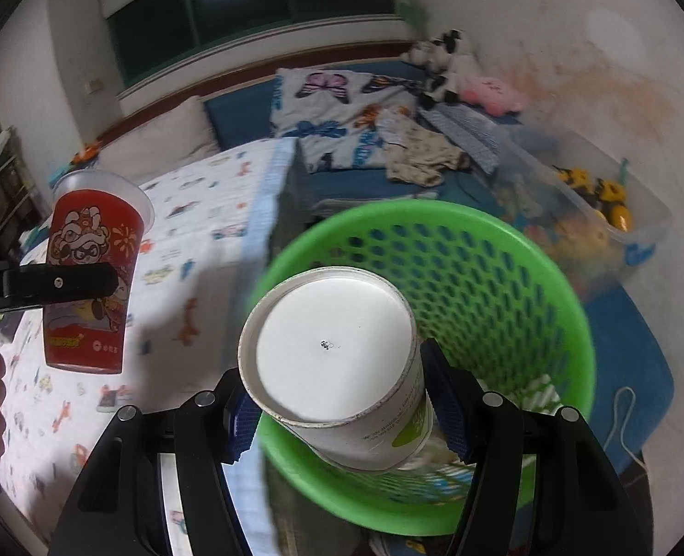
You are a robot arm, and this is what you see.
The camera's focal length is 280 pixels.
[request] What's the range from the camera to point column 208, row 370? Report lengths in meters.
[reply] I'd say 0.193 meters.
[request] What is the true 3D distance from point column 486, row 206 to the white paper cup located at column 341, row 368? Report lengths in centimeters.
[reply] Close to 81.3 centimeters.
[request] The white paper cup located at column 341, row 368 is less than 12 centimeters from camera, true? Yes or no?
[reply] Yes.
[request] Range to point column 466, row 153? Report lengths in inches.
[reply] About 32.2 inches.
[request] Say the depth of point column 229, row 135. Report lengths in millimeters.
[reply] About 1073 millimeters.
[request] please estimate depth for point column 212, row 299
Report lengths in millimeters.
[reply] That's 241 millimeters.
